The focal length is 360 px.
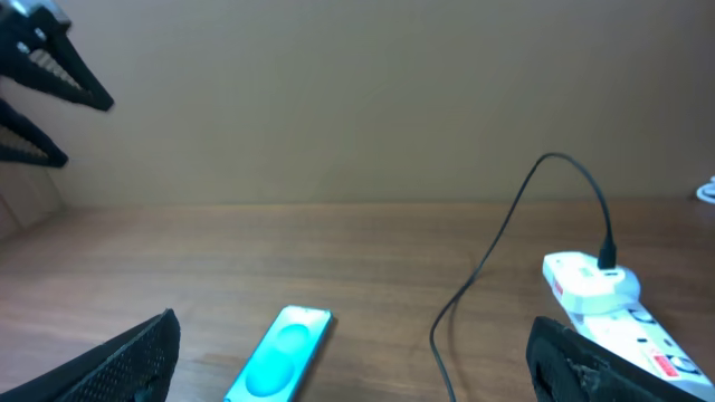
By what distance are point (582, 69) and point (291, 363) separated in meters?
0.549

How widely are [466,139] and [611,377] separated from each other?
57.4 cm

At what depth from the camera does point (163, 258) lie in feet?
2.074

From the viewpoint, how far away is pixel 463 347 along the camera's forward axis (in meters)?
0.370

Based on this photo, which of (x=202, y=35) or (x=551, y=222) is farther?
(x=202, y=35)

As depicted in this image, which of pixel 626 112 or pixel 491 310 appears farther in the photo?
pixel 626 112

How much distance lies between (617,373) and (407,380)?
31.6 cm

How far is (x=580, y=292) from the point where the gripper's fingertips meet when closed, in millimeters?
332

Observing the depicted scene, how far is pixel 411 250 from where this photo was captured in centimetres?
53.7

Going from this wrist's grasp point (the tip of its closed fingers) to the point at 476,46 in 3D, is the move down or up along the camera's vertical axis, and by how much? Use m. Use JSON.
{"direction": "up", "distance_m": 0.264}

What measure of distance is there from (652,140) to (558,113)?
141 millimetres

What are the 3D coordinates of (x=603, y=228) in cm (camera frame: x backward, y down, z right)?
(-51.3, 4.0, 35.7)

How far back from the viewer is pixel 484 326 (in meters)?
0.389

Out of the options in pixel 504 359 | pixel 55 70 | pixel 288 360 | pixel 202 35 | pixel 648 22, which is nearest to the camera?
pixel 55 70

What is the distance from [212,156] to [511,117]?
57.9 cm

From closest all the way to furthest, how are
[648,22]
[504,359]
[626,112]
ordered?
[504,359], [648,22], [626,112]

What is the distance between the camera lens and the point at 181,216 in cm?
78.8

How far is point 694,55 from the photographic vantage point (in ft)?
1.558

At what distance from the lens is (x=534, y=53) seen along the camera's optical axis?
521mm

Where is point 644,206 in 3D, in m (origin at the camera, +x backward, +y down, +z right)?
(-0.549, 0.009, 0.444)

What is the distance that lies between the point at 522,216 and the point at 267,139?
0.478m

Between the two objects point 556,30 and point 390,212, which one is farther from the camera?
point 390,212

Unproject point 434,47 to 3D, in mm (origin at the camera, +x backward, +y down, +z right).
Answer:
(-552, -234, 123)

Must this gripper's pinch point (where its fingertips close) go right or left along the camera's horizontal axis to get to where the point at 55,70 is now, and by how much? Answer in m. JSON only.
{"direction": "left", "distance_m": 0.229}

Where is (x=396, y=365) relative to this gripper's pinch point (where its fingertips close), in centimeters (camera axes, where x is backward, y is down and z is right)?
(-26.8, 13.2, 4.3)

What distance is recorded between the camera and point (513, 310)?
40.3cm

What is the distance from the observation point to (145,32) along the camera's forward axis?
0.670m
